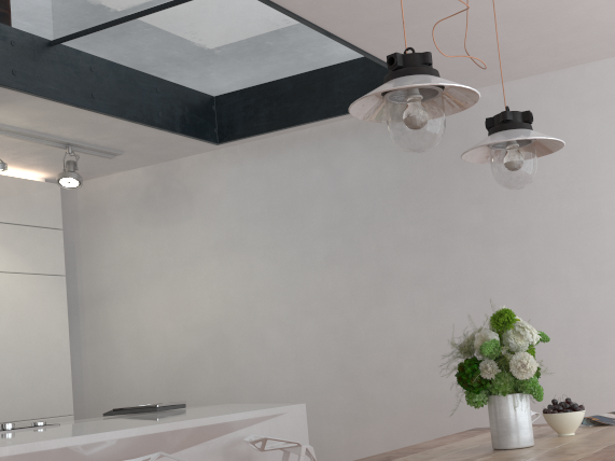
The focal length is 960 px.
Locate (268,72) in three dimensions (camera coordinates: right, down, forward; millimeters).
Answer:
(-225, -929, 5690)

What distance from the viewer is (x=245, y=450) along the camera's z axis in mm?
4649

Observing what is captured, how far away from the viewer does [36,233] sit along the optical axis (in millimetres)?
6279

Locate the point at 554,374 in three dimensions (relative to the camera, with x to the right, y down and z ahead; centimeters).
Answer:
(129, 75, 492)

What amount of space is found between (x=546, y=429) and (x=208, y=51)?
2829mm

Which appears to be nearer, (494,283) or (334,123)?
(494,283)

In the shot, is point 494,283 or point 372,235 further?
point 372,235

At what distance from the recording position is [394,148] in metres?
5.53

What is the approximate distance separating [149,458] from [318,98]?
8.31 ft

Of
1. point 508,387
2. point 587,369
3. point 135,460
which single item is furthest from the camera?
point 587,369

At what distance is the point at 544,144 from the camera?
3.45m

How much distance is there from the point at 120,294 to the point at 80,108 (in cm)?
181

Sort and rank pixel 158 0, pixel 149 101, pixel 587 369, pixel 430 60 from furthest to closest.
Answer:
pixel 149 101 → pixel 587 369 → pixel 158 0 → pixel 430 60

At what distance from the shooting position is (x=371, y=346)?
550 centimetres

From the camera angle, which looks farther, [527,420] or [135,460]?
[135,460]

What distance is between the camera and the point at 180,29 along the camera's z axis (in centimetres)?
491

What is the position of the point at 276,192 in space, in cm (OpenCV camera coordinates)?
(-19, -23, 593)

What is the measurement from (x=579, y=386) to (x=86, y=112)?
9.71 ft

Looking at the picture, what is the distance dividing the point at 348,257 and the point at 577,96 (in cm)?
160

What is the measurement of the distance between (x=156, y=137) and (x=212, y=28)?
1053 millimetres

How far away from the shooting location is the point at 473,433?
366 cm

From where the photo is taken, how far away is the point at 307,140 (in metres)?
5.84

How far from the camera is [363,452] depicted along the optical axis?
5.46 m
